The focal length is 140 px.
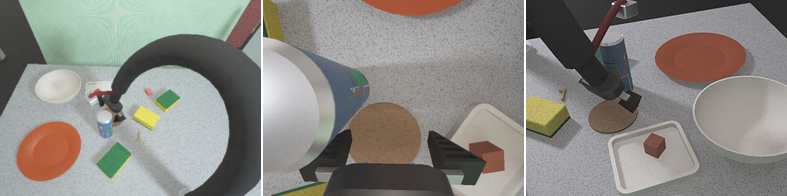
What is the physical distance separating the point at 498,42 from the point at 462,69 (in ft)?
0.18

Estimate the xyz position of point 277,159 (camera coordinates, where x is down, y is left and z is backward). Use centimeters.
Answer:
(2.2, 4.2, -4.9)

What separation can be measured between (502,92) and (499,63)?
1.53 inches

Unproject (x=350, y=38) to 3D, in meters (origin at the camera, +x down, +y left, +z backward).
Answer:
(-0.074, 0.054, -0.171)

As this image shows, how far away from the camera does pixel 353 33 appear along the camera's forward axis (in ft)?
0.56

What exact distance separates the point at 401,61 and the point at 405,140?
10.4cm

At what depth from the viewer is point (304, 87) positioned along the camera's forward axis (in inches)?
1.82

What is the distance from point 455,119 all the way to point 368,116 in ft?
0.39

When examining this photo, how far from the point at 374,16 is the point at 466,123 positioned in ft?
0.58

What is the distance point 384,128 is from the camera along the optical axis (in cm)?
18.4

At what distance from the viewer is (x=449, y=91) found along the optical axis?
18.8 cm

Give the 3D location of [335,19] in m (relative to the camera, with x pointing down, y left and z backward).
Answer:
(-0.096, 0.071, -0.167)

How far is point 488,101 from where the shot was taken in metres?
0.19

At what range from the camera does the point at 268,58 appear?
0.04 m

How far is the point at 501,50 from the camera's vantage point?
18.6 cm

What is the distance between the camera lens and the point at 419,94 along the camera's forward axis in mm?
186

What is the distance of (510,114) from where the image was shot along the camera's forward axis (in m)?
0.20
